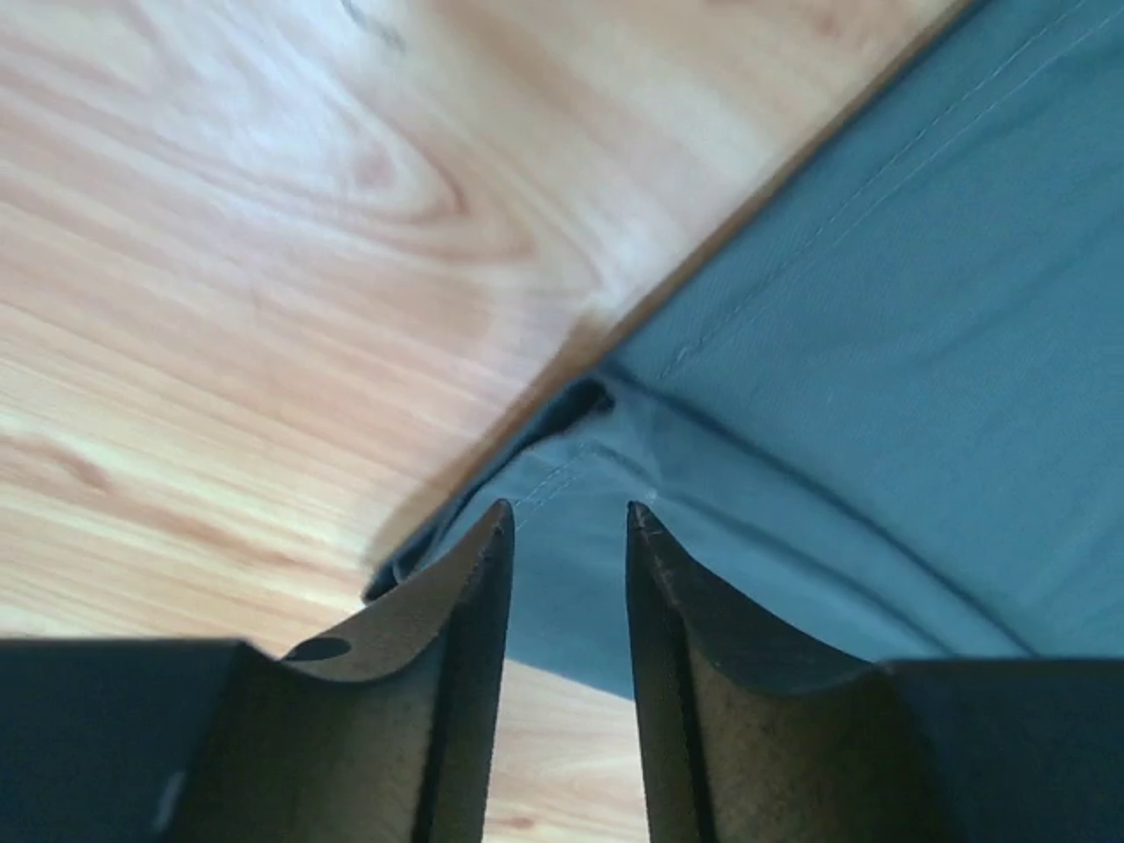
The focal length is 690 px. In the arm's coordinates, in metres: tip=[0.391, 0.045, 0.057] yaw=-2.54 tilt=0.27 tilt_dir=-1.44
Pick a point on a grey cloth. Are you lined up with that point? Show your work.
Grey cloth: pixel (868, 417)
Where the gripper would land: (550, 411)
Error right in the picture: about 0.095 m
Error up in the picture: about -0.010 m
Picture right, in the arm's axes = (cos(yaw), sin(yaw)) = (cos(-2.54), sin(-2.54)) = (-0.824, -0.566)
Picture up, in the arm's axes = (-sin(yaw), cos(yaw)) = (0.566, -0.824)
Move = error right * picture right + error up * picture up = 0.095 * (-0.824, -0.566) + (-0.010) * (0.566, -0.824) = (-0.084, -0.046) m
Goal = tip + move = (0.391, 0.045) + (-0.084, -0.046) = (0.307, -0.001) m
Length of the move = sqrt((-0.084)^2 + (-0.046)^2) = 0.096 m
Lined up (within 0.02 m)? 0.096 >= 0.02, so no
